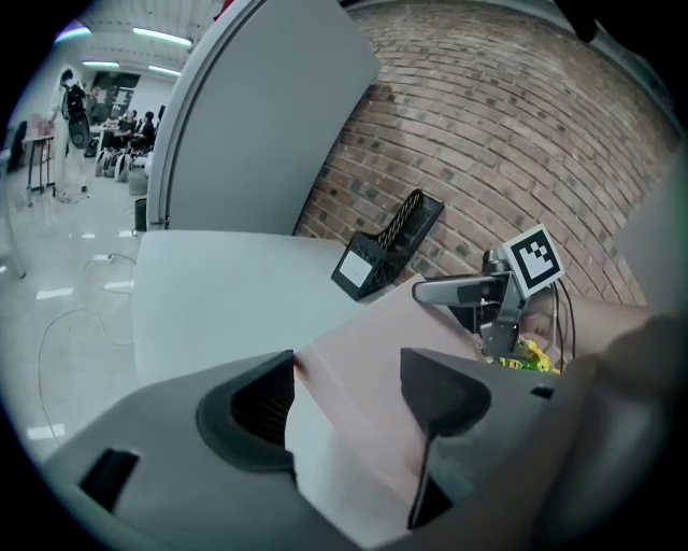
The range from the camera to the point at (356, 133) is 55.3 centimeters.
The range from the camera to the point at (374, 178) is 54.7 centimeters.
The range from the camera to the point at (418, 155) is 45.1 centimeters.
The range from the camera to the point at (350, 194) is 60.8 centimeters.
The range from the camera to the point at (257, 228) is 56.6 centimeters.
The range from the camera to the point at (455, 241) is 43.9 centimeters.
